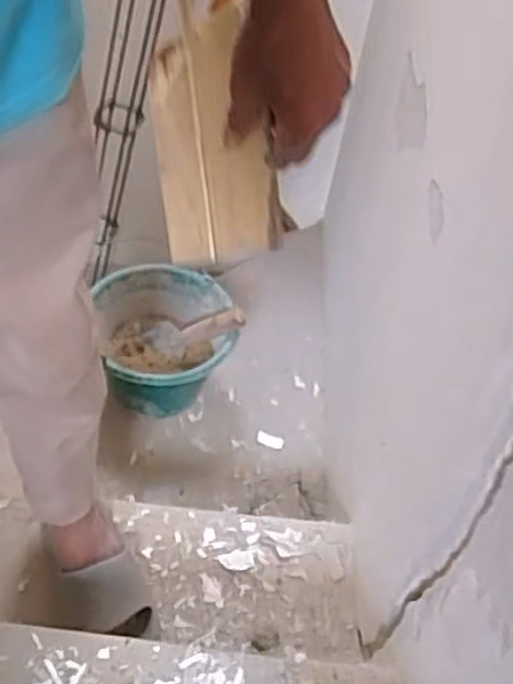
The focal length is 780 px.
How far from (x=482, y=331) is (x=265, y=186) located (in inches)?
9.27

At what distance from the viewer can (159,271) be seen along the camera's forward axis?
1431mm

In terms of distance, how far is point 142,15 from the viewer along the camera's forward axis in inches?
54.55

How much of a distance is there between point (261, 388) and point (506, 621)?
934 mm

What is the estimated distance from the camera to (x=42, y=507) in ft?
2.986

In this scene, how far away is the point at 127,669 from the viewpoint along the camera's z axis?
2.430 ft

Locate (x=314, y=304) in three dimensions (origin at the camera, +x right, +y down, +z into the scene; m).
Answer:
(0.109, -0.066, 1.661)

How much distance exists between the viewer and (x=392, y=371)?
3.330 ft

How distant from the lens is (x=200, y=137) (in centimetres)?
66.8

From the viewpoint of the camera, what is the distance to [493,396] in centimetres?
67.1

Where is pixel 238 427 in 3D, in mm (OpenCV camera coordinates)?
(-38, 160, 1416)

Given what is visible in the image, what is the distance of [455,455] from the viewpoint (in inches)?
29.03

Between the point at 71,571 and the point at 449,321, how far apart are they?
0.529 meters

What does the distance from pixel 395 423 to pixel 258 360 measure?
585 millimetres

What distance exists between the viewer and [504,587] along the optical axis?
0.582 meters

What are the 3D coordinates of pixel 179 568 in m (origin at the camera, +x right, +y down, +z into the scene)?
(-0.104, 0.307, 1.018)
